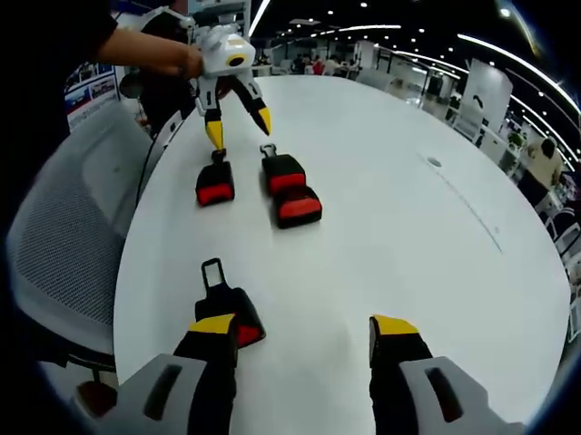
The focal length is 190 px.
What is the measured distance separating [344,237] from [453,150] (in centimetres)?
54.9

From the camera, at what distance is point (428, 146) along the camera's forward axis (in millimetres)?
400

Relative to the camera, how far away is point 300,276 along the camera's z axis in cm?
17.7

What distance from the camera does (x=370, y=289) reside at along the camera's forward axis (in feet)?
0.556

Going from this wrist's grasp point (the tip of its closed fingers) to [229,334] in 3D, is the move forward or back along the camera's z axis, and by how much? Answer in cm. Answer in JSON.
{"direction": "back", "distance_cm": 4.8}

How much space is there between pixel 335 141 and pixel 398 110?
1.767 feet

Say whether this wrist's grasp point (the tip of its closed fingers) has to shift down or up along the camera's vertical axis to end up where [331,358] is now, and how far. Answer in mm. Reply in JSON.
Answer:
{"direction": "down", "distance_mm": 52}

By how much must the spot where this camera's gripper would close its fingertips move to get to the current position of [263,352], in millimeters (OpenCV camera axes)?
(-31, 46, 5)

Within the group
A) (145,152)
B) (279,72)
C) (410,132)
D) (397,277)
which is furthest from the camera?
(279,72)

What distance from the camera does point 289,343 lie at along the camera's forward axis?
0.137m

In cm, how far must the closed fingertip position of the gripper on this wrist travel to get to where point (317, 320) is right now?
3.8

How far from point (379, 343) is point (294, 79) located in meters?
1.263

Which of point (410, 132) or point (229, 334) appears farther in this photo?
point (410, 132)

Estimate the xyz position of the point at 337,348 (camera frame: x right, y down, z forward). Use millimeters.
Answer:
(35, 107, 135)

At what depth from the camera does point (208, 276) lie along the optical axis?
17.2 cm

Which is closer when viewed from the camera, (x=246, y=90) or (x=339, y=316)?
(x=339, y=316)

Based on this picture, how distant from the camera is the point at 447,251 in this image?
197 millimetres

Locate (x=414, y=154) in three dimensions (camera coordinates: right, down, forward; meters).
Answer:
(0.264, -0.152, 0.351)

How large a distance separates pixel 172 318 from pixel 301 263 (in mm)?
143

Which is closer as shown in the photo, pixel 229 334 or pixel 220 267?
pixel 229 334

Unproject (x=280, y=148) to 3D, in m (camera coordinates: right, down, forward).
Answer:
(-0.029, -0.134, 0.326)

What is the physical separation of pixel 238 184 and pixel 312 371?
0.241 metres

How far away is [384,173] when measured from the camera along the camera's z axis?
0.290 metres

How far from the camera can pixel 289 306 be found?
159 mm

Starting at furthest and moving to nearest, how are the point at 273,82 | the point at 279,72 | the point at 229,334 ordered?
the point at 279,72
the point at 273,82
the point at 229,334

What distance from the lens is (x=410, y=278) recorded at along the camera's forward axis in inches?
6.92

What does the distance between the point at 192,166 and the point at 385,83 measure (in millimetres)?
1458
